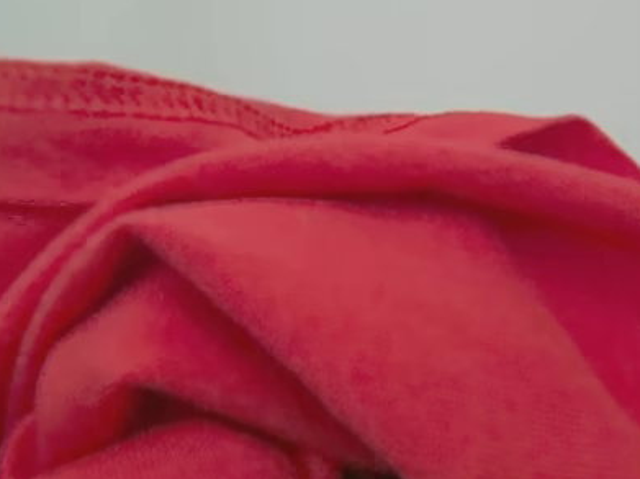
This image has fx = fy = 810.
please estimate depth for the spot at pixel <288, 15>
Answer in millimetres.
552 millimetres
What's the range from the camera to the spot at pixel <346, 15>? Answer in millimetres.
539 millimetres
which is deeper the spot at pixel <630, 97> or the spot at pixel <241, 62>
The spot at pixel <241, 62>
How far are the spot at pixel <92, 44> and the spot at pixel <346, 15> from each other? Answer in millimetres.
196 millimetres
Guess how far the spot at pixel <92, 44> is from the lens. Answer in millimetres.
606 millimetres
